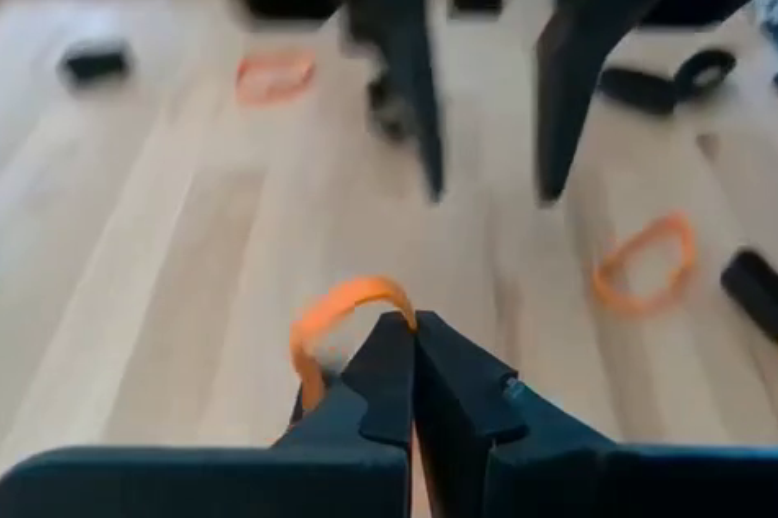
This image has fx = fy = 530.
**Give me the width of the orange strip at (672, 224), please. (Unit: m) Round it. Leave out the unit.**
0.04

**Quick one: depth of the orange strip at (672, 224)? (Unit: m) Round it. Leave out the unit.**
0.30

